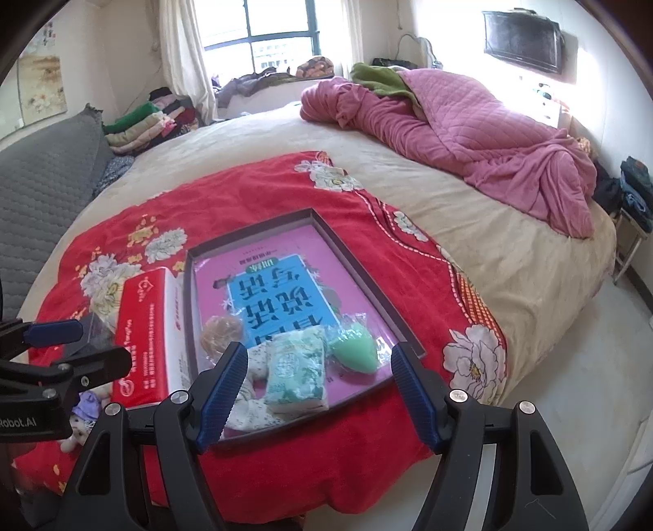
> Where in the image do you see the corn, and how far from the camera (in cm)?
No corn in this image
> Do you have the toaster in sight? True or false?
False
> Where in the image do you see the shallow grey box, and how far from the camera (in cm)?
(360, 274), 31.7 centimeters
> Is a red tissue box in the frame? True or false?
True
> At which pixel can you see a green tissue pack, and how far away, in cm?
(296, 376), 19.7 centimeters
